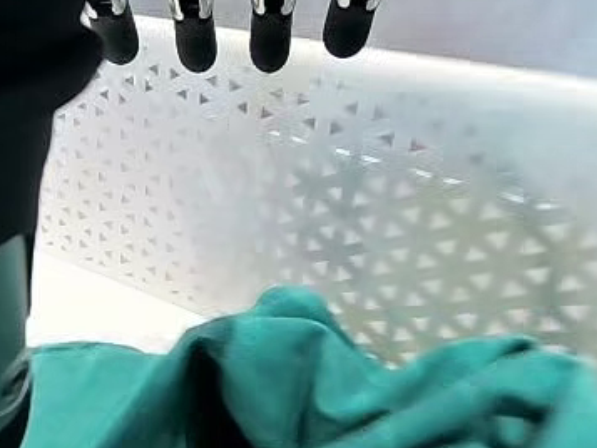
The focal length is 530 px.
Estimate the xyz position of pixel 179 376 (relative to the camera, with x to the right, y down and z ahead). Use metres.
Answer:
(-0.030, 0.038, 0.132)

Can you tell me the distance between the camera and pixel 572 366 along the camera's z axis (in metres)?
0.142

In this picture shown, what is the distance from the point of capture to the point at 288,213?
0.237m

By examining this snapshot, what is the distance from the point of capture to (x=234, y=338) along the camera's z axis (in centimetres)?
14.1

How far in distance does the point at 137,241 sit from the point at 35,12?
26.1 centimetres

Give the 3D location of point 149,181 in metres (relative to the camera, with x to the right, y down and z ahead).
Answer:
(-0.078, -0.022, 0.267)

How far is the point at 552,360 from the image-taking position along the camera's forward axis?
141 millimetres

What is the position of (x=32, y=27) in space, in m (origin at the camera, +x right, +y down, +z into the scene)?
(-0.023, -0.017, 0.042)

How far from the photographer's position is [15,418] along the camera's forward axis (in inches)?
2.66

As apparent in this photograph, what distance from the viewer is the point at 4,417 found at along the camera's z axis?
6.4 centimetres

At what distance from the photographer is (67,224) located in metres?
0.307

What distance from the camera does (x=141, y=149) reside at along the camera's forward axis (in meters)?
0.261

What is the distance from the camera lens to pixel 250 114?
224mm
